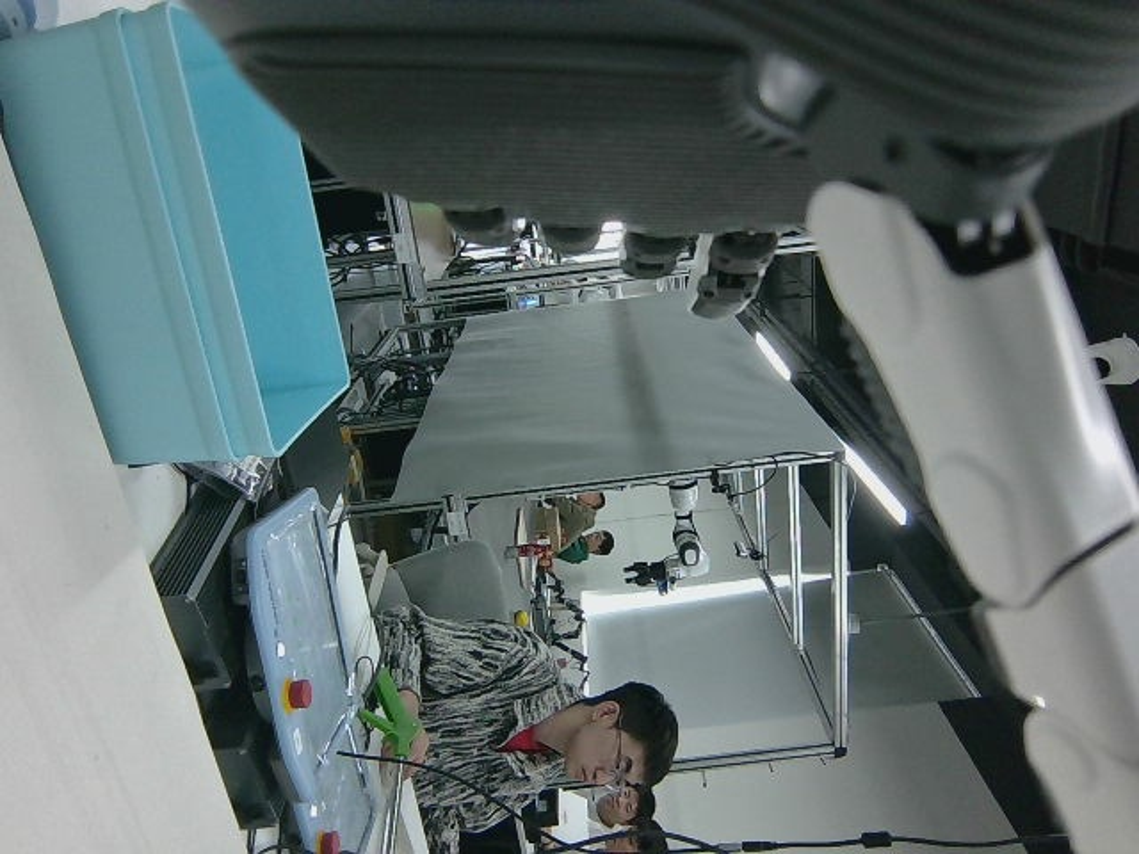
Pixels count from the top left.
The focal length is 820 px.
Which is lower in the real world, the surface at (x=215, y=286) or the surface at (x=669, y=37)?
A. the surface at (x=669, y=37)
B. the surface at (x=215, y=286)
B. the surface at (x=215, y=286)
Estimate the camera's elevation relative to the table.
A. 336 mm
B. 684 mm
A. 336 mm
